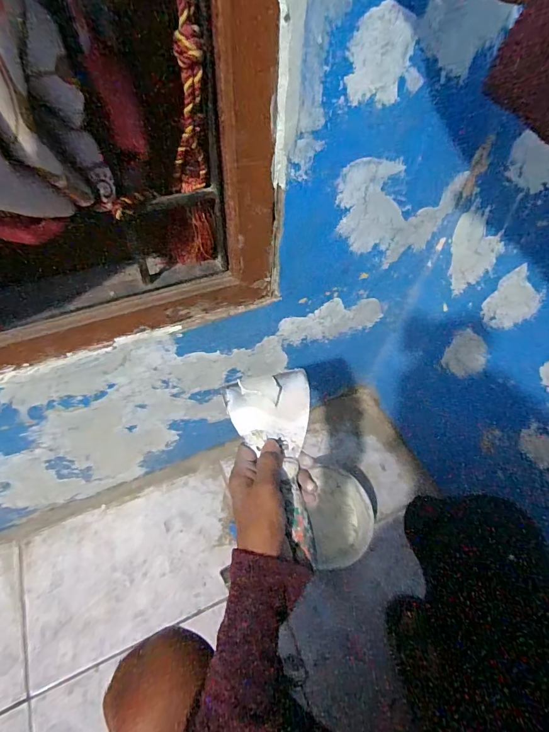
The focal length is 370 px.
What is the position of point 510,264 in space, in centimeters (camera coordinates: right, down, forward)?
(30.4, -13.0, 47.9)

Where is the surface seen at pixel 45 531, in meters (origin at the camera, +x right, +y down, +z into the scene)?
(-0.451, 0.326, 0.734)

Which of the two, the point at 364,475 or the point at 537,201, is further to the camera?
the point at 364,475

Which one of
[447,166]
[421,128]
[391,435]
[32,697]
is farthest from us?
[391,435]

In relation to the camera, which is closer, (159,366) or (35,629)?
(159,366)

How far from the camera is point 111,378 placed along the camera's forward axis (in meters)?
0.514

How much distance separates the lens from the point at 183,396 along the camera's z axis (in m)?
0.627

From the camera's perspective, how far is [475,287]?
1.768ft

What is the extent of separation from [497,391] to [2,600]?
92.8cm

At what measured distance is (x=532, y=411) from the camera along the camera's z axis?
1.692 feet

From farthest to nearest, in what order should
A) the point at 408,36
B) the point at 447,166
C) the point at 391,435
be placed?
1. the point at 391,435
2. the point at 447,166
3. the point at 408,36

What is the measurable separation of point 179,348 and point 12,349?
0.191 m

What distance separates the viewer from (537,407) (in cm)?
50.6

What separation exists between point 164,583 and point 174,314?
54.2 cm

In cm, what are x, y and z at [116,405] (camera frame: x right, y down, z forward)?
(-23.7, 5.9, 56.1)

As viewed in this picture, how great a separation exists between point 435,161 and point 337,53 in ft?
0.623

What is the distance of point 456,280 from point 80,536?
0.829 metres

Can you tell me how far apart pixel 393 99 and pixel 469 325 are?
1.109 ft

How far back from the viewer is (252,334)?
570 mm

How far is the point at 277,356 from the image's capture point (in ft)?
2.075

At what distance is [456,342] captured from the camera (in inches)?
23.77

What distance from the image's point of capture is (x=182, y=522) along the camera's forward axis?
2.533ft

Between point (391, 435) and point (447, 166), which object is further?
point (391, 435)
